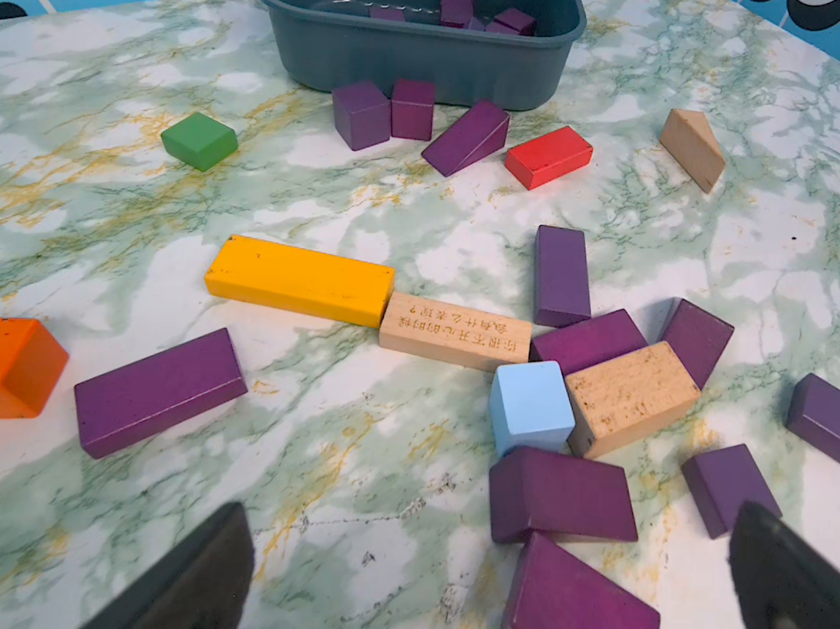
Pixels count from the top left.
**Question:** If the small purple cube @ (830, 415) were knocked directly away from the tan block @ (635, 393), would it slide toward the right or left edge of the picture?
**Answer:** right

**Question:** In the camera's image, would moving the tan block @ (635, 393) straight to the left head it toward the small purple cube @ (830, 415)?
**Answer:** no

